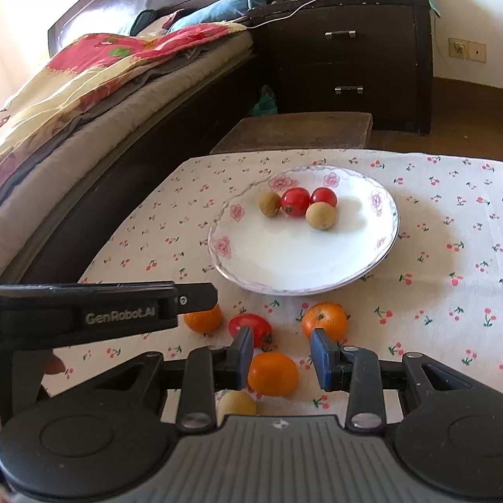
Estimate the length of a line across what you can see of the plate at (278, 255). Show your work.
Real size: about 18.3 cm
Edges: (210, 254), (396, 208)
Size in the image = sqrt((396 - 210)^2 + (254 - 208)^2) = 192 px
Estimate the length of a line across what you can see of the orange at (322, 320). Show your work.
Real size: about 3.5 cm
Edges: (302, 319), (347, 323)
Size in the image = sqrt((347 - 302)^2 + (323 - 319)^2) = 45 px
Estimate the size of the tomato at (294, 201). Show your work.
Real size: about 3.1 cm
Edges: (280, 201), (310, 201)
Size in the image = 310 - 280 = 30 px
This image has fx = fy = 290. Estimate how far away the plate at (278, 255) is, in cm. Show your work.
Depth = focal length * real size / size in the image = 290 * 18.3 / 192 = 27.6 cm
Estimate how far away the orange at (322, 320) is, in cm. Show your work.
Depth = focal length * real size / size in the image = 290 * 3.5 / 45 = 22.6 cm
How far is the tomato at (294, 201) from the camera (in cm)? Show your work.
Depth = focal length * real size / size in the image = 290 * 3.1 / 30 = 30.0 cm
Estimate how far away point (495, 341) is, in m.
0.182
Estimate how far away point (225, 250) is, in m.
0.287
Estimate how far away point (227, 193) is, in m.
0.398
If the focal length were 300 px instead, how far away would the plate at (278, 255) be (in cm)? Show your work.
Depth = focal length * real size / size in the image = 300 * 18.3 / 192 = 28.6 cm
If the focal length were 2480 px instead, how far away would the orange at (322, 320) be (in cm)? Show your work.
Depth = focal length * real size / size in the image = 2480 * 3.5 / 45 = 192.9 cm
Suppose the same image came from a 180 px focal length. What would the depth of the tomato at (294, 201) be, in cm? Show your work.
Depth = focal length * real size / size in the image = 180 * 3.1 / 30 = 18.6 cm
